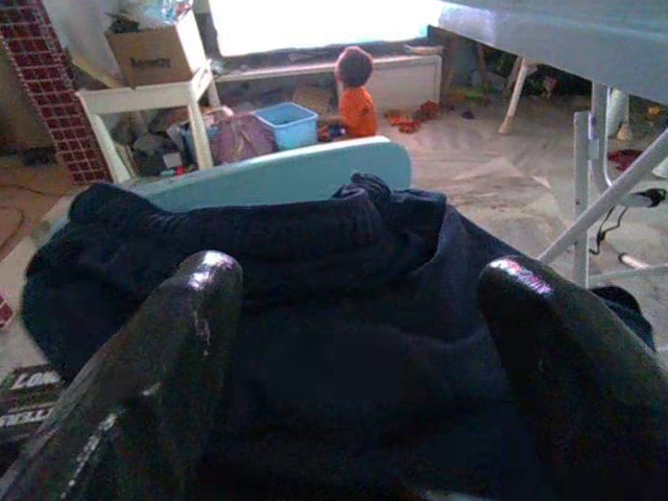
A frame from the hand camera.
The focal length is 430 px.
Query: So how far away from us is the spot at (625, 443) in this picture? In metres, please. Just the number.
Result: 0.057
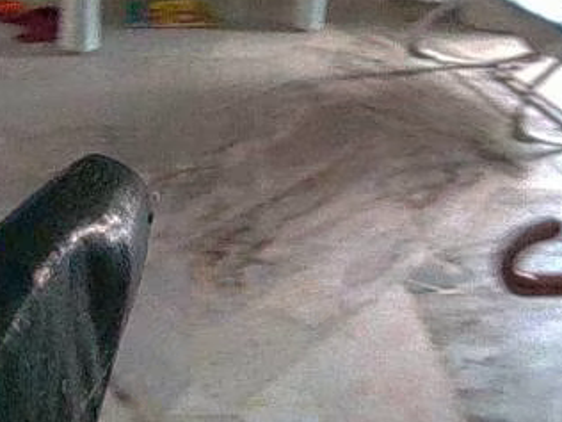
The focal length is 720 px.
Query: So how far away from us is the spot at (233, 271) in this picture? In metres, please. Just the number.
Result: 1.195
